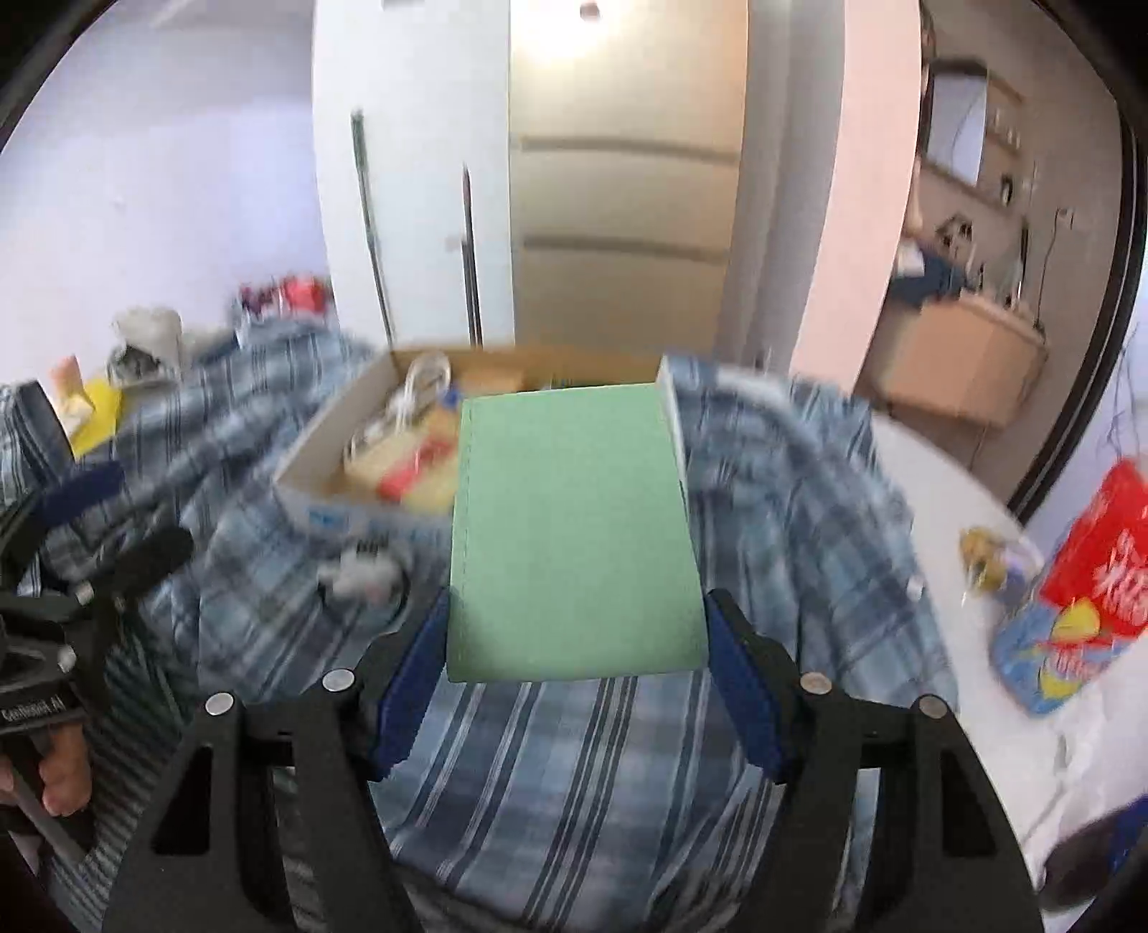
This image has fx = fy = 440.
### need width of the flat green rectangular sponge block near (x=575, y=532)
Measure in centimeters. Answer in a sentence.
Side to side, the width of the flat green rectangular sponge block near (x=575, y=532) is about 6.8 centimeters.

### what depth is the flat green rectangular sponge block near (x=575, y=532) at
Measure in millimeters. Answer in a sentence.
Seen from the camera, the flat green rectangular sponge block near (x=575, y=532) lies at a depth of 125 millimeters.

